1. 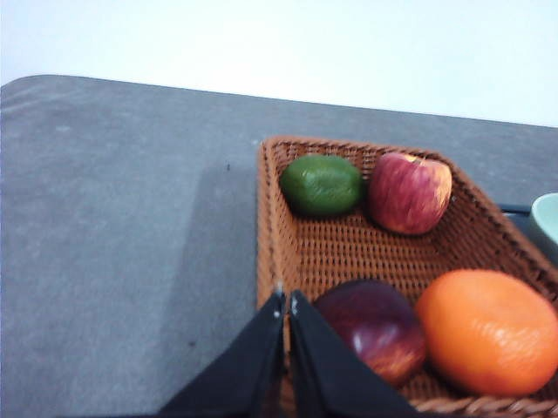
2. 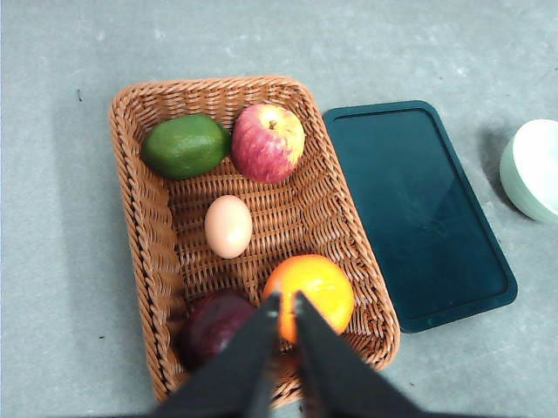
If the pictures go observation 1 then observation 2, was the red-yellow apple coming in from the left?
No.

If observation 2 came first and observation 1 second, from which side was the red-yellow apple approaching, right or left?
Left.

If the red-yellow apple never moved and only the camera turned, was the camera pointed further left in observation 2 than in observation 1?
No.

